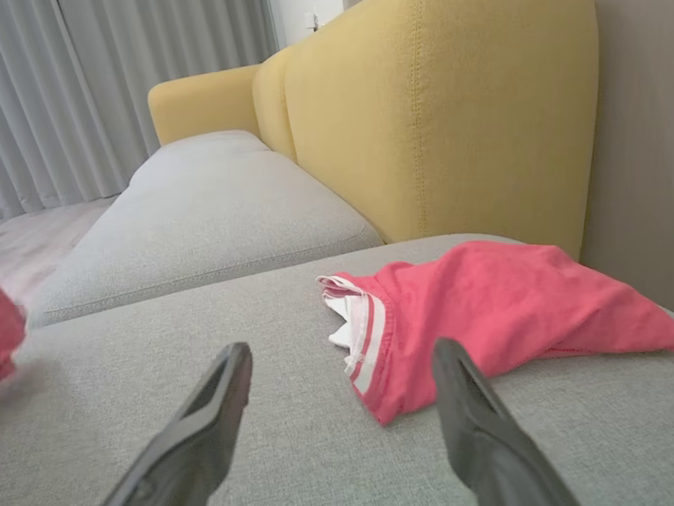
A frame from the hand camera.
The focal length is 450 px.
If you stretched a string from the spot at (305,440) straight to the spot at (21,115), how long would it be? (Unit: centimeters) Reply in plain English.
Straight-line distance, the spot at (305,440) to the spot at (21,115): 388.8 cm.
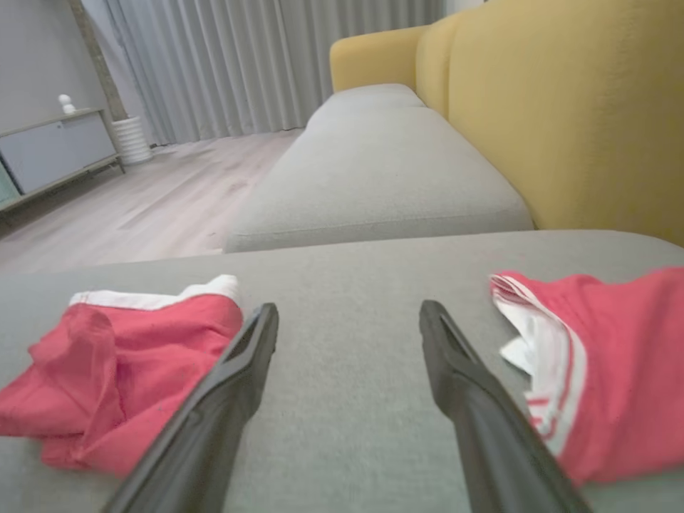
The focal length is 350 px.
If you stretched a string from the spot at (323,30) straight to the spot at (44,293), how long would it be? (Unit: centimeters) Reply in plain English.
Straight-line distance, the spot at (323,30) to the spot at (44,293): 344.2 cm.
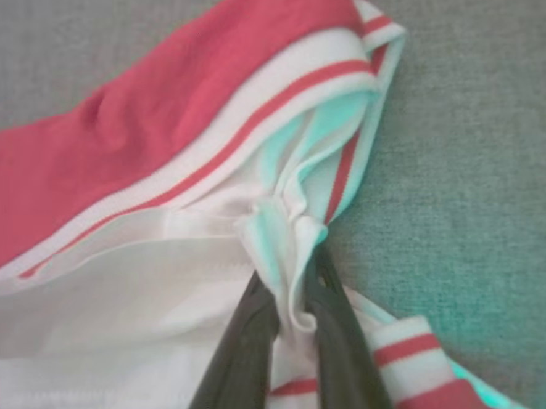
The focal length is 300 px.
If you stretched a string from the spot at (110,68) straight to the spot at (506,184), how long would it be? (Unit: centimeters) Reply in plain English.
Straight-line distance, the spot at (110,68) to the spot at (506,184): 14.9 cm.
